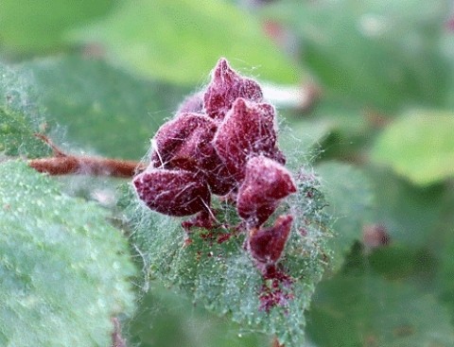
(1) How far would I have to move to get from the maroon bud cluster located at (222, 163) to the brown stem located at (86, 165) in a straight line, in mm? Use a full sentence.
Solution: Taking depth into account, the maroon bud cluster located at (222, 163) and the brown stem located at (86, 165) are 23 mm apart.
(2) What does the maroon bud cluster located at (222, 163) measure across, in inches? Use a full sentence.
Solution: A gripper closing on the maroon bud cluster located at (222, 163) needs an opening of about 0.7 in.
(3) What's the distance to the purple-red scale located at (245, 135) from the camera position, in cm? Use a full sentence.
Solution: The depth of the purple-red scale located at (245, 135) is 9.4 cm.
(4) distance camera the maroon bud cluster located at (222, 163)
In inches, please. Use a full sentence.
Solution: The estimated depth of the maroon bud cluster located at (222, 163) from the camera is 3.7 in.
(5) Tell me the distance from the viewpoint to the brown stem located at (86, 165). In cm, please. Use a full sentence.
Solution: The brown stem located at (86, 165) has a depth from the camera of 11.2 cm.
